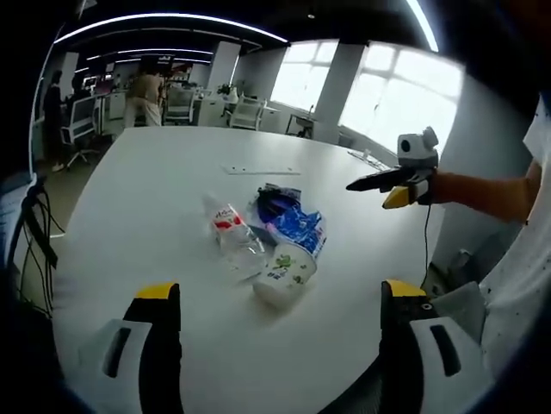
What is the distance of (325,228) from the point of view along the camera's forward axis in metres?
0.397

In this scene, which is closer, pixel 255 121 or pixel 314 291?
pixel 314 291

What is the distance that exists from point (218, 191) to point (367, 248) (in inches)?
15.86

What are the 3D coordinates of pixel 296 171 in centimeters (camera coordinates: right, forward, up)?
(6.3, 70.0, 13.2)

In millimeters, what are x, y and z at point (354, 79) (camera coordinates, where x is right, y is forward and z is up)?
(1224, 2296, 2074)

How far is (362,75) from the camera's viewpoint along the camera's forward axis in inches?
87.09

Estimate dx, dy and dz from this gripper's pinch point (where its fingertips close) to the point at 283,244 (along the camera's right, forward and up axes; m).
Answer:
(0.007, 0.147, -0.009)

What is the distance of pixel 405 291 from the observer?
0.245 feet

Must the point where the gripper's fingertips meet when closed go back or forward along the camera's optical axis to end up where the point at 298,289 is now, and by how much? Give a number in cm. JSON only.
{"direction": "forward", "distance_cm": 10.6}

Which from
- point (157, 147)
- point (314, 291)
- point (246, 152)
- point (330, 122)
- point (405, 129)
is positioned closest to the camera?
point (314, 291)

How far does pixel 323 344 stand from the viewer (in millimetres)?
195

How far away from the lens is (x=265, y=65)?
399.6 cm

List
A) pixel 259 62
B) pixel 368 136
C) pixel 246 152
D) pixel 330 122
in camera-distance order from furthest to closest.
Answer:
pixel 259 62, pixel 330 122, pixel 368 136, pixel 246 152

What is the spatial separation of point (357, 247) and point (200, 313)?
36.8 centimetres

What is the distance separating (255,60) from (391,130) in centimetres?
478.3

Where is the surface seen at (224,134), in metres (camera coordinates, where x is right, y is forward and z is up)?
(-0.300, 0.882, 0.377)

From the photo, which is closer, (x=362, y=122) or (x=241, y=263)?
(x=241, y=263)

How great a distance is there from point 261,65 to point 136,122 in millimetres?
4162

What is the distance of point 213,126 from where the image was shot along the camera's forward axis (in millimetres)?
2859

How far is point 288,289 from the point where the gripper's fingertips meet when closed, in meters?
0.109

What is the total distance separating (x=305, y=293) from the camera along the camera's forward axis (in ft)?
0.874

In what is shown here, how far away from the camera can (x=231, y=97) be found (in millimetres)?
2796

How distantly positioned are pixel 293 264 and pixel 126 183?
1.451 ft

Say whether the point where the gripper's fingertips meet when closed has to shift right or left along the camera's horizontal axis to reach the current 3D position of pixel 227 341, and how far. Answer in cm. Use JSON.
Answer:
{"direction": "left", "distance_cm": 6.3}

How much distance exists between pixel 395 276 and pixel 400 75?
288.7 centimetres

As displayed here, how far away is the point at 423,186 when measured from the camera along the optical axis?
0.212 m
